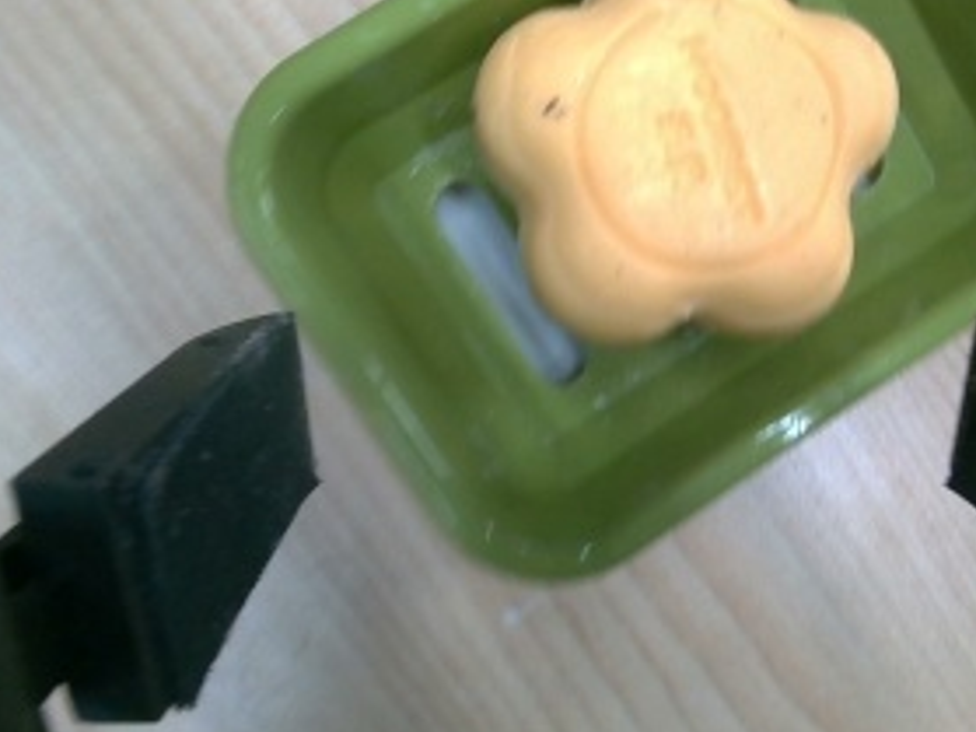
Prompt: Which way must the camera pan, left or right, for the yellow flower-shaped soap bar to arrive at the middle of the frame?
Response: right

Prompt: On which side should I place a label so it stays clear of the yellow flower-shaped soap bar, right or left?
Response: left

